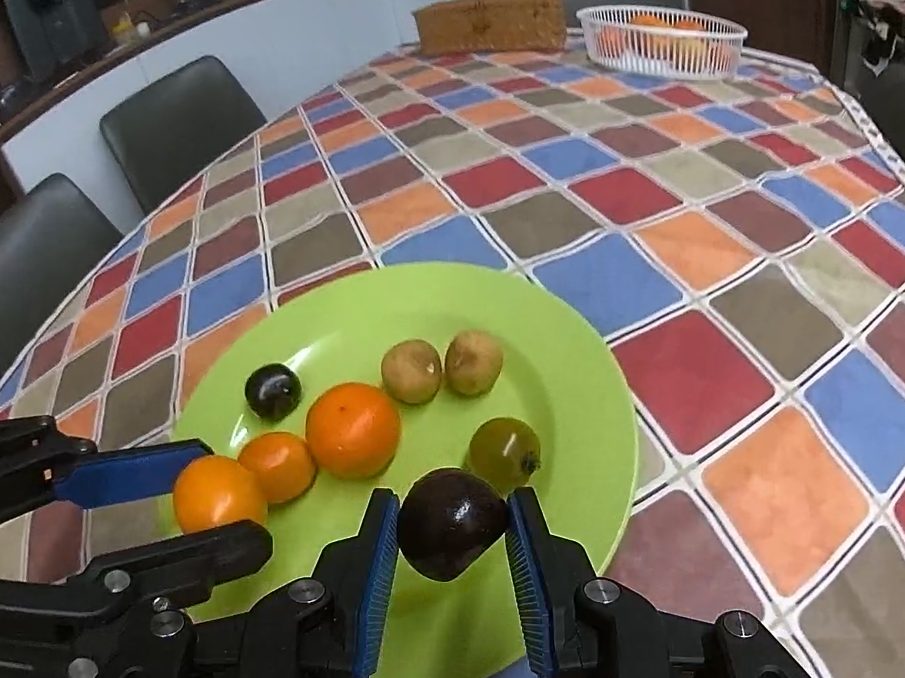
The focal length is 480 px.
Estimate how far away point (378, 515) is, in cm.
10.8
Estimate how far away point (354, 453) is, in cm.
18.1
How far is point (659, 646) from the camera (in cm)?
6.2
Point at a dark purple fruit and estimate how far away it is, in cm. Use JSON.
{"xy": [451, 523], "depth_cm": 11.2}
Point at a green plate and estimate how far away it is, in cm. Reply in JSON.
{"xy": [369, 321], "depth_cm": 25.3}
